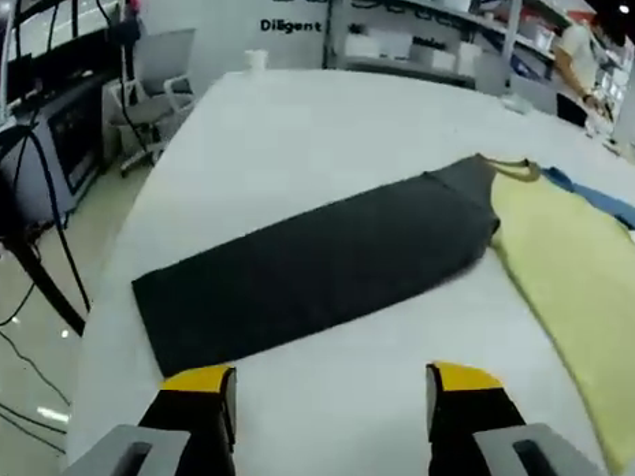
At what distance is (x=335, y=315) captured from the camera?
17.9cm

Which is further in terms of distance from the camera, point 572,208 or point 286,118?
point 286,118

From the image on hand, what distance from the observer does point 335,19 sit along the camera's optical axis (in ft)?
6.518

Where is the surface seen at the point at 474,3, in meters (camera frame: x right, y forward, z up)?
(1.552, 1.919, 2.429)

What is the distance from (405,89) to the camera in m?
0.752

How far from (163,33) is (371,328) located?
90.75 inches

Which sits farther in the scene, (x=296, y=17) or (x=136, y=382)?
(x=296, y=17)

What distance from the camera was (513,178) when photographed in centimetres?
35.3

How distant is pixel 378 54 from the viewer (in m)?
1.811

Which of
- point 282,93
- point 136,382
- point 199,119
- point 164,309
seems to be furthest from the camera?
point 282,93

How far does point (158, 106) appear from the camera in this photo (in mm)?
1557

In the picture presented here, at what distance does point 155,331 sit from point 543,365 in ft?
0.873

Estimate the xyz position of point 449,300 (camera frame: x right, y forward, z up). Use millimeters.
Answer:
(96, 193, -46)

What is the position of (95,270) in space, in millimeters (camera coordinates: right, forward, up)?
(-1107, 1125, -159)

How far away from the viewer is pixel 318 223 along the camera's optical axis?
0.811 ft

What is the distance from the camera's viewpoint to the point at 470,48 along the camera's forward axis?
1834 millimetres

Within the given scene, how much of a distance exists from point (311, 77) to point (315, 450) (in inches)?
34.32

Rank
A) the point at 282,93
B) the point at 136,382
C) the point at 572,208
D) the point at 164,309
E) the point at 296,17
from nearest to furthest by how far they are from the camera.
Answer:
the point at 136,382, the point at 164,309, the point at 572,208, the point at 282,93, the point at 296,17

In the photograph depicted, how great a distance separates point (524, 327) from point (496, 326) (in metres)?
0.028

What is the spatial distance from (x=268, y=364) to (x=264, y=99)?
54.1 centimetres

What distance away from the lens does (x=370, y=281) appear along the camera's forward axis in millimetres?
202

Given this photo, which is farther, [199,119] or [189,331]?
[199,119]

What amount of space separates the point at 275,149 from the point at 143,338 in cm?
27.5
